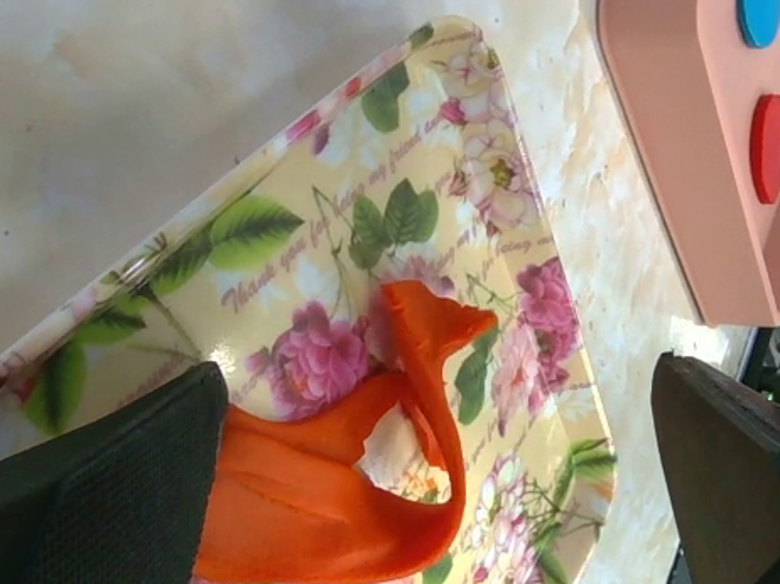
Which side of the fingers is the dough @ 311,483 on, and how far over? Tell me briefly.
=> Close to 1.2 inches to the left.
From this vantage point, how far off is the dough @ 311,483? Tell me briefly.
=> Close to 6.6 inches.
